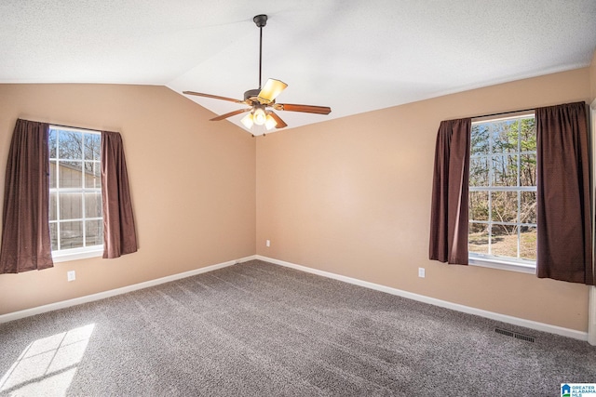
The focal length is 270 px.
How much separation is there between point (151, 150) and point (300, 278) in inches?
118

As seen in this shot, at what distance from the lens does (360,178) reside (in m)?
3.94

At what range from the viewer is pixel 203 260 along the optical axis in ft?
15.0

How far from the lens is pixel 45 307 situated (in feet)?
10.1

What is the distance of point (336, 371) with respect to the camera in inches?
81.9

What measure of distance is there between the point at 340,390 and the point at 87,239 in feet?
11.8

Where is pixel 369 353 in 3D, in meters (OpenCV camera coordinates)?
(0.62, 1.35, 2.30)

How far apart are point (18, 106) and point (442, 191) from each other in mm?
4816

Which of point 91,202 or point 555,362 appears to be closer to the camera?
point 555,362

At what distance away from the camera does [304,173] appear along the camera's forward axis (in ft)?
15.2

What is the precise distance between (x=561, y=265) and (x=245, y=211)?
4.48 metres

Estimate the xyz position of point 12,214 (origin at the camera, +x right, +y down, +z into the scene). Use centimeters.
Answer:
(-305, 17, 284)

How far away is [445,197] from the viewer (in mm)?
3115

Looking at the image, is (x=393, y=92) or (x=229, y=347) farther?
(x=393, y=92)

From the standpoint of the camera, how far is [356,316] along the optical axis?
3.00 meters

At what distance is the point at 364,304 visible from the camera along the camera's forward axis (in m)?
3.32

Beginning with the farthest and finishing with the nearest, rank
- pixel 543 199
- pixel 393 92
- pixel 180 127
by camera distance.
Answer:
pixel 180 127 → pixel 393 92 → pixel 543 199

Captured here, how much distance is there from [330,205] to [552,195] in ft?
8.60

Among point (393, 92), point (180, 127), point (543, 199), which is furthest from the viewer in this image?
point (180, 127)

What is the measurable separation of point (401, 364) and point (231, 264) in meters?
3.49

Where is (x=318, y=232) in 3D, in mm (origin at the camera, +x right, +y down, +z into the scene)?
(353, 581, 4488)

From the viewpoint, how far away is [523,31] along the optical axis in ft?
6.94

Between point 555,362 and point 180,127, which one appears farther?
point 180,127
